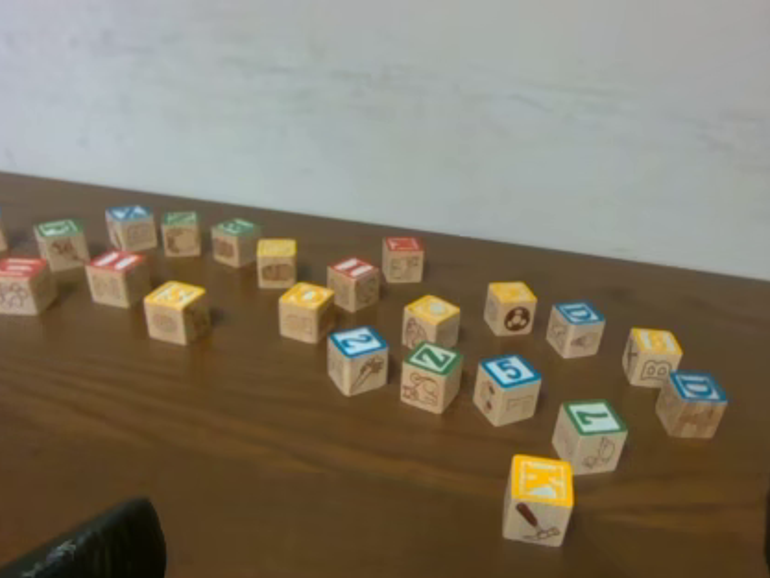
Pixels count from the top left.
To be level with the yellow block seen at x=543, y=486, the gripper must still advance 0.160 m.
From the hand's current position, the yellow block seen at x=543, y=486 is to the right.
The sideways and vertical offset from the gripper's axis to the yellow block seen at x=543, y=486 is 0.042 m right and 0.118 m down.
